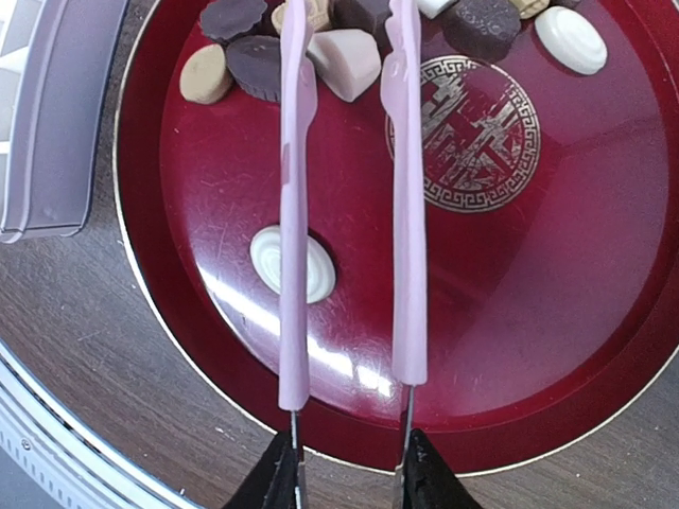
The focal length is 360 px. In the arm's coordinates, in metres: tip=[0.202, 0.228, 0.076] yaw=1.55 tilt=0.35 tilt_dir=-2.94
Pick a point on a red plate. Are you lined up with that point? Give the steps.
Red plate: at (553, 214)
Spot straight below the gripper: (361, 362)
Error right in the image ~ 0.088 m
Error up in the image ~ 0.066 m
Image right, in the arm's axes = (cos(yaw), sin(yaw)) = (cos(1.55), sin(1.55)) = (0.021, 1.000)
Image up, in the arm's axes = (-sin(yaw), cos(yaw)) = (-1.000, 0.021)
Move = error right * image right + error up * image up = 0.088 * (0.021, 1.000) + 0.066 * (-1.000, 0.021) = (-0.064, 0.089) m
New position = tip + move = (0.202, 0.228) + (-0.064, 0.089) = (0.138, 0.317) m
Length of the move = sqrt((-0.064)**2 + 0.089**2) = 0.110 m
Lined up (within 0.02 m)? 0.110 >= 0.02, so no
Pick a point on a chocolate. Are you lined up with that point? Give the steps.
Chocolate: at (253, 57)
Spot straight below the gripper: (361, 362)
Error right in the image ~ -0.040 m
Error up in the image ~ 0.129 m
Image right, in the arm's axes = (cos(yaw), sin(yaw)) = (cos(1.55), sin(1.55)) = (0.021, 1.000)
Image up, in the arm's axes = (-sin(yaw), cos(yaw)) = (-1.000, 0.021)
Move = error right * image right + error up * image up = -0.040 * (0.021, 1.000) + 0.129 * (-1.000, 0.021) = (-0.130, -0.037) m
New position = tip + move = (0.202, 0.228) + (-0.130, -0.037) = (0.072, 0.191) m
Length of the move = sqrt((-0.130)**2 + (-0.037)**2) = 0.135 m
Lined up (within 0.02 m)? 0.135 >= 0.02, so no
